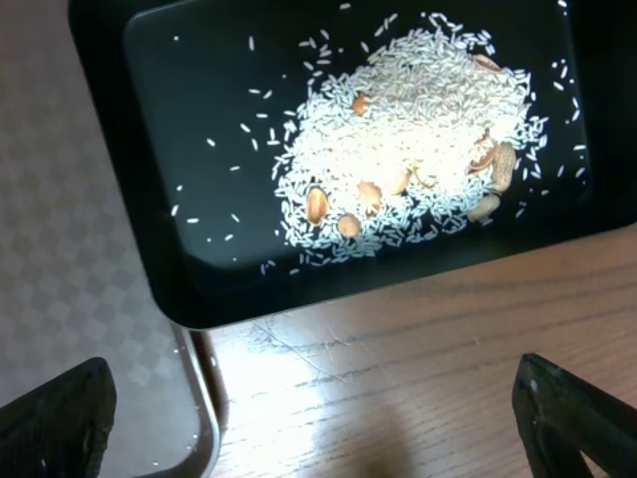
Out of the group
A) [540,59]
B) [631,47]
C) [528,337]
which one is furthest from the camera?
[528,337]

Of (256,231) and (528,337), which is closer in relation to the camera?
(256,231)

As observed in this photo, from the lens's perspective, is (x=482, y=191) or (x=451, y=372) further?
(x=451, y=372)

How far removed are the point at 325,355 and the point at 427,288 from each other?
0.251 ft

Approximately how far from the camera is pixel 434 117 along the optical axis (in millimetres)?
247

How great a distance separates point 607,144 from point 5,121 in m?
0.347

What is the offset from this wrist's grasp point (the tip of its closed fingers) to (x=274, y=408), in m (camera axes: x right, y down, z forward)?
(-0.026, 0.075, 0.182)

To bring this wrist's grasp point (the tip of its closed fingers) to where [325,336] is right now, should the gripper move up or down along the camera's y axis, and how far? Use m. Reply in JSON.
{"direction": "down", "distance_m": 0.027}

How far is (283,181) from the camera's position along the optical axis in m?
0.253

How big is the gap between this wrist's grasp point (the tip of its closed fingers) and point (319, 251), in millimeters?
168

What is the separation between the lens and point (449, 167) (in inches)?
9.96

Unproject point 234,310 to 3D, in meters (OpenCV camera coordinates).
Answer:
(-0.047, 0.040, 0.241)

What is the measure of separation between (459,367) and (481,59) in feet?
0.615

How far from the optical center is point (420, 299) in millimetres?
271

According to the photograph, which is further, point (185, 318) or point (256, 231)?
point (256, 231)

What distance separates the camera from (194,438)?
0.904ft

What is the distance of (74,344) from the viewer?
0.263 m

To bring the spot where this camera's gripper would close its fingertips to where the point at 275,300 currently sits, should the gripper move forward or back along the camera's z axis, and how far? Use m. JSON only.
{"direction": "forward", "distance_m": 0.147}

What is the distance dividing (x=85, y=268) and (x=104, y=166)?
0.207 ft

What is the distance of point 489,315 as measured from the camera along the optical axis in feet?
0.899

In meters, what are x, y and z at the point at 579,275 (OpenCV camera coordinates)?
(0.163, 0.023, 0.273)

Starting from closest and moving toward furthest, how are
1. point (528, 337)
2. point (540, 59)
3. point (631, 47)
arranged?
point (631, 47) → point (540, 59) → point (528, 337)

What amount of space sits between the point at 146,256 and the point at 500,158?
0.207 meters

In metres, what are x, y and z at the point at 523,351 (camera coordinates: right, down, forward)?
(0.131, 0.072, 0.279)

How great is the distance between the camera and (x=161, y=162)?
0.249 m

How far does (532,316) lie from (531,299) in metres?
0.011

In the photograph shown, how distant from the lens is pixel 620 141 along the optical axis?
0.790 feet
